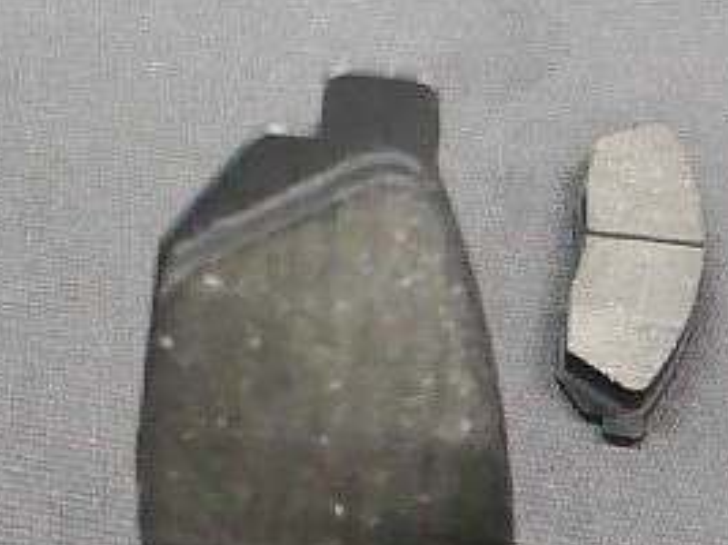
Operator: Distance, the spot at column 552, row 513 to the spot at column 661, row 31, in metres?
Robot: Approximately 0.195 metres.
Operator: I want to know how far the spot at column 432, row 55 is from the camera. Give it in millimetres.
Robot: Somewhere near 457 millimetres.
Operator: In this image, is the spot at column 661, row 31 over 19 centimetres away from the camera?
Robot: Yes
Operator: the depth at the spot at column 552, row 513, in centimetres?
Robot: Estimated at 34.2 centimetres.
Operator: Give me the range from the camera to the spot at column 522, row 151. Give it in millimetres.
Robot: I'd estimate 427 millimetres.
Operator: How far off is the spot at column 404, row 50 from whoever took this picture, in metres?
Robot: Around 0.459 metres.
